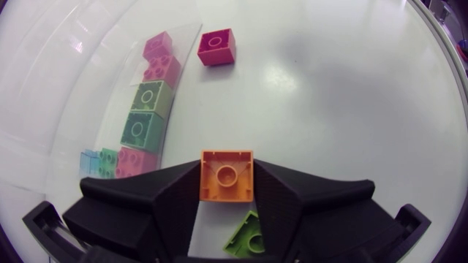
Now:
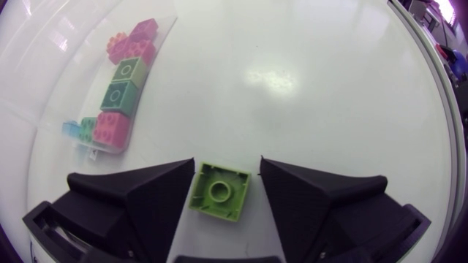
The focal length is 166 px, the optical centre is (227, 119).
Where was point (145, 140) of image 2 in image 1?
hidden
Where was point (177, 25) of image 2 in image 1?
[201, 35]
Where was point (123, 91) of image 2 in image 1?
[147, 126]
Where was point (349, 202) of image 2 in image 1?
on the gripper
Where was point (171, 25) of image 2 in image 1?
[194, 36]
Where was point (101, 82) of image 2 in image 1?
[118, 103]
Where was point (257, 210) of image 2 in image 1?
hidden
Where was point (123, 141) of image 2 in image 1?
hidden
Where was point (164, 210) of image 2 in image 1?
on the gripper
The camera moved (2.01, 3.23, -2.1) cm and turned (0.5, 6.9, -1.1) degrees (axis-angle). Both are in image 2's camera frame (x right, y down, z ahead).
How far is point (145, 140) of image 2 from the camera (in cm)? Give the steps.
Same point in image 1: hidden, so can't triangulate
Estimated depth ≈ 14.1 cm
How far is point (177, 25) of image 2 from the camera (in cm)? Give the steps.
Same point in image 1: (201, 35)
Lens distortion: too large to triangulate
Estimated depth ≈ 21.3 cm
